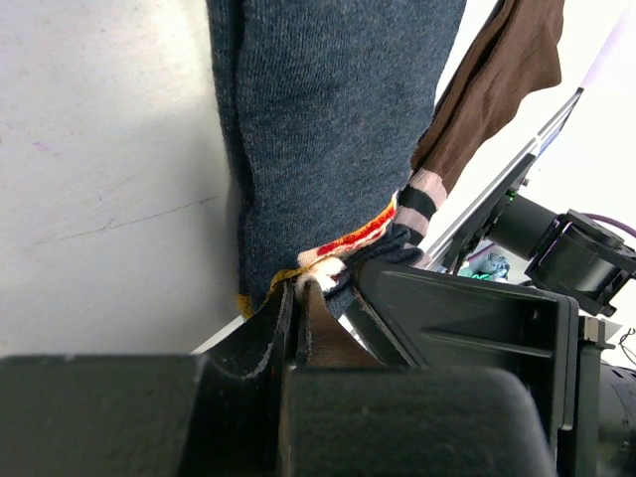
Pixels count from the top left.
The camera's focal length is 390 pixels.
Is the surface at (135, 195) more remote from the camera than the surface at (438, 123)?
no
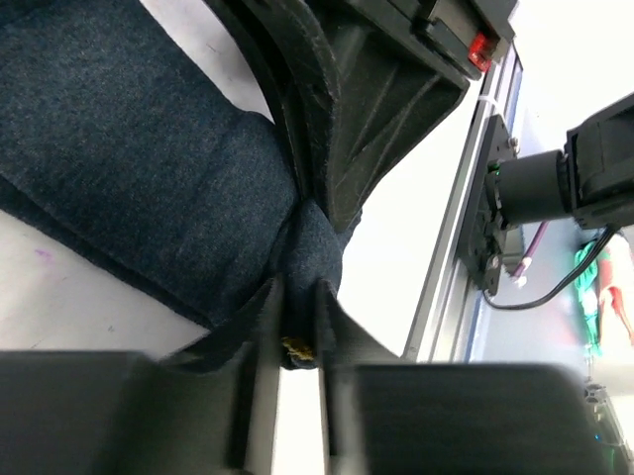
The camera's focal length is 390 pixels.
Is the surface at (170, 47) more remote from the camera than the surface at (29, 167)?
yes
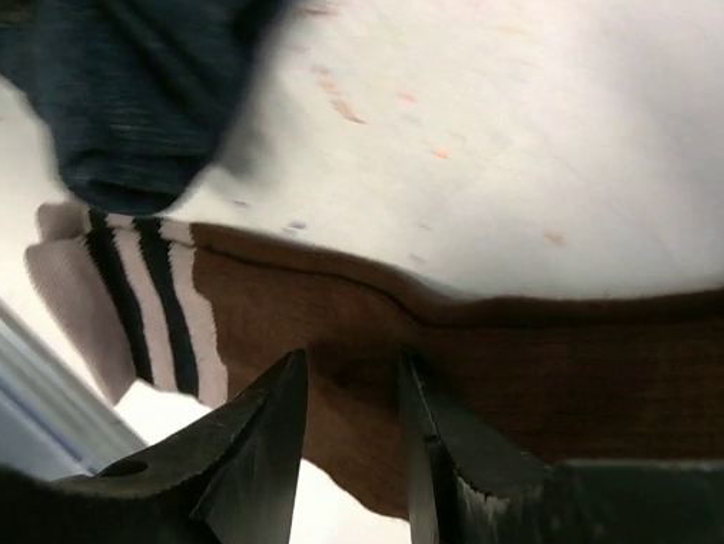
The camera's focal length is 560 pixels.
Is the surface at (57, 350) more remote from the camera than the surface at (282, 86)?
yes
